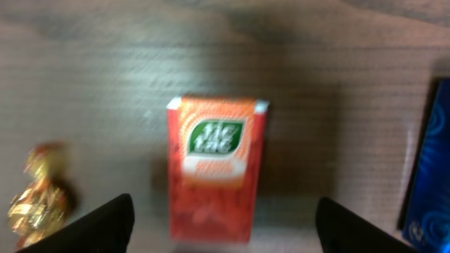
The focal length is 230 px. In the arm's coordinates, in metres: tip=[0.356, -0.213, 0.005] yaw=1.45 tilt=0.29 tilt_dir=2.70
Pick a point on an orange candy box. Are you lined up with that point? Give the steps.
Orange candy box: pixel (216, 165)
Where the gripper would land: (220, 208)
Gap right in the picture ≈ -0.002 m
Gap up in the picture ≈ 0.021 m
Picture right, in the arm's axes = (cos(yaw), sin(yaw)) = (cos(1.45), sin(1.45)) = (0.121, 0.993)
Picture up, in the arm's axes = (-sin(yaw), cos(yaw)) = (-0.993, 0.121)
Move = gap right × picture right + gap up × picture up = -0.002 × (0.121, 0.993) + 0.021 × (-0.993, 0.121) = (-0.021, 0.001) m
Target = tip + move = (0.356, -0.213) + (-0.021, 0.001) = (0.335, -0.212) m
Distance to move = √((-0.021)² + 0.001²) = 0.021 m
Lined up (within 0.02 m)? 0.021 ≥ 0.02, so no
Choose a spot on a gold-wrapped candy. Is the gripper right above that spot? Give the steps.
Gold-wrapped candy: pixel (39, 197)
Where the gripper would land: (220, 208)
Gap right in the picture ≈ -0.081 m
Gap up in the picture ≈ 0.003 m
Picture right, in the arm's axes = (cos(yaw), sin(yaw)) = (cos(1.45), sin(1.45)) = (0.121, 0.993)
Picture up, in the arm's axes = (-sin(yaw), cos(yaw)) = (-0.993, 0.121)
Move = gap right × picture right + gap up × picture up = -0.081 × (0.121, 0.993) + 0.003 × (-0.993, 0.121) = (-0.013, -0.080) m
Target = tip + move = (0.356, -0.213) + (-0.013, -0.080) = (0.343, -0.293) m
Distance to move = √((-0.013)² + (-0.080)²) = 0.081 m
Lined up (within 0.02 m)? 0.081 ≥ 0.02, so no
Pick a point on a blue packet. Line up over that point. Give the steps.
Blue packet: pixel (428, 169)
Where the gripper would land: (220, 208)
Gap right in the picture ≈ 0.092 m
Gap up in the picture ≈ 0.017 m
Picture right, in the arm's axes = (cos(yaw), sin(yaw)) = (cos(1.45), sin(1.45)) = (0.121, 0.993)
Picture up, in the arm's axes = (-sin(yaw), cos(yaw)) = (-0.993, 0.121)
Move = gap right × picture right + gap up × picture up = 0.092 × (0.121, 0.993) + 0.017 × (-0.993, 0.121) = (-0.006, 0.093) m
Target = tip + move = (0.356, -0.213) + (-0.006, 0.093) = (0.350, -0.120) m
Distance to move = √((-0.006)² + 0.093²) = 0.093 m
Lined up to begin with (within 0.02 m)? 0.093 ≥ 0.02, so no
